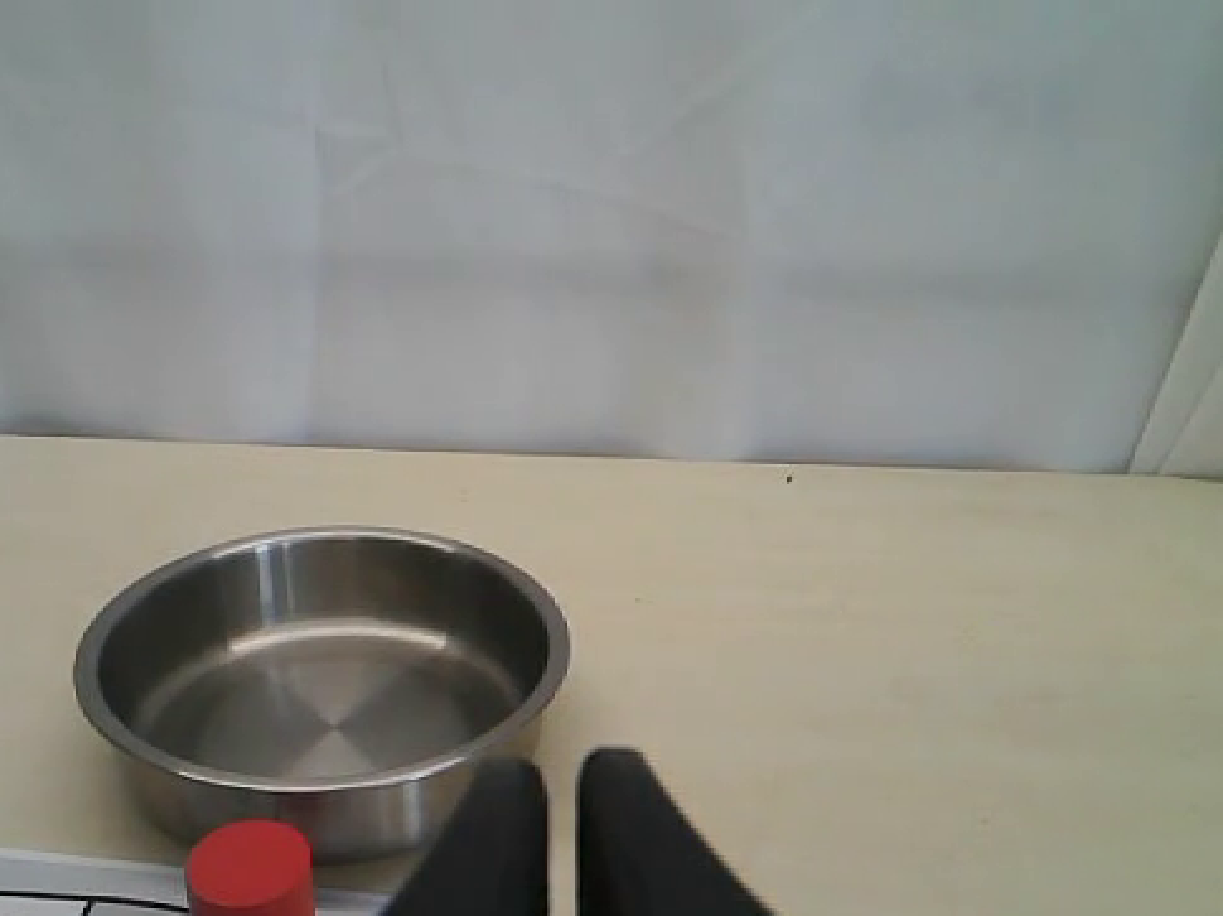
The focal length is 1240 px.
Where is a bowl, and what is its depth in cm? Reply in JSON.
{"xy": [324, 677], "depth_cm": 51.2}
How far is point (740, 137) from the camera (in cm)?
63.3
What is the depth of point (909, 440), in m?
0.71
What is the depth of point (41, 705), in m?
0.49
